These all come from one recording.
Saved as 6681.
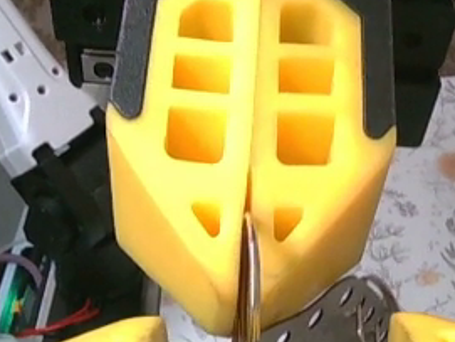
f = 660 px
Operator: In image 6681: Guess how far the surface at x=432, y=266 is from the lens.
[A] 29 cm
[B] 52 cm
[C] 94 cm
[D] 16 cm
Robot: B
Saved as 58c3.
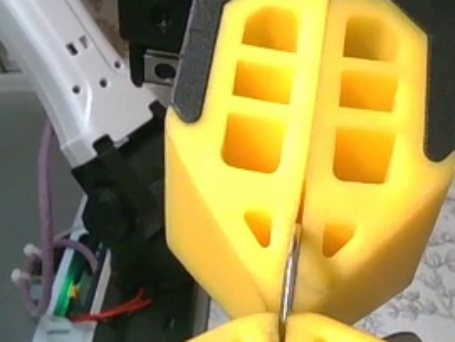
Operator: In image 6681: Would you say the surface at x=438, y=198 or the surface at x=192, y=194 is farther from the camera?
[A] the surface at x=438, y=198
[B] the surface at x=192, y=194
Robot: A
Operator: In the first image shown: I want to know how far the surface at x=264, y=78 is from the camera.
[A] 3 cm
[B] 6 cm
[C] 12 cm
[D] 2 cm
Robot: C
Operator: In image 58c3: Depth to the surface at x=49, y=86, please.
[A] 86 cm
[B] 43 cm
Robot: B
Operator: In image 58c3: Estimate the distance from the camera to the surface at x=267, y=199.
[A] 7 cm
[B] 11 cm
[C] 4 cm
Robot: B
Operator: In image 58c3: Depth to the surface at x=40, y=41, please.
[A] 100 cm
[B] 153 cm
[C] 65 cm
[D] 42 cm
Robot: D
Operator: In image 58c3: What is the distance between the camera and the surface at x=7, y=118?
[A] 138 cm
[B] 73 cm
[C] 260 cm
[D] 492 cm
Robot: B
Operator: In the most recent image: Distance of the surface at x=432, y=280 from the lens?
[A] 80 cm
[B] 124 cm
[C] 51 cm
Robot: C
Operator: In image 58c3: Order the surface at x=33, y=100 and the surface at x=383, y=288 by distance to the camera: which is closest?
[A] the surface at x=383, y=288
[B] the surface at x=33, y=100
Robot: A
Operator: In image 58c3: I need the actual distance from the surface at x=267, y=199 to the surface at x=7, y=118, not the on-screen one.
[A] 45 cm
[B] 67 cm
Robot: B
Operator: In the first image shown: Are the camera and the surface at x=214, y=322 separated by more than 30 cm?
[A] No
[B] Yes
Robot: A
